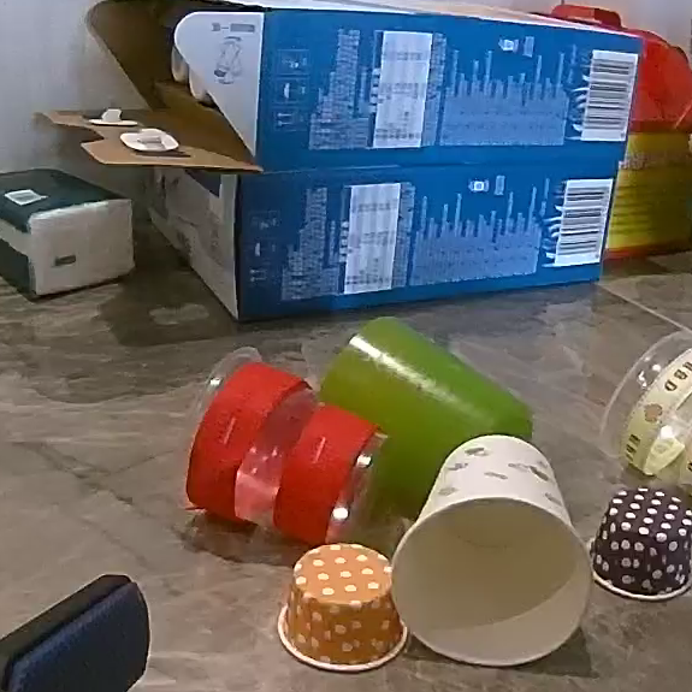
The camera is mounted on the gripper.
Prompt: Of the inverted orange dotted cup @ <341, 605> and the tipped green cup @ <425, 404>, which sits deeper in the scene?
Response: the tipped green cup

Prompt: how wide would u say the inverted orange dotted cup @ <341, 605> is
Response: 1.6 in

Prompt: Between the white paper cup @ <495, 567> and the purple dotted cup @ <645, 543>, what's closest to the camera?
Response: the white paper cup

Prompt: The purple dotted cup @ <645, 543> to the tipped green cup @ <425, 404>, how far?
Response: 4.3 in

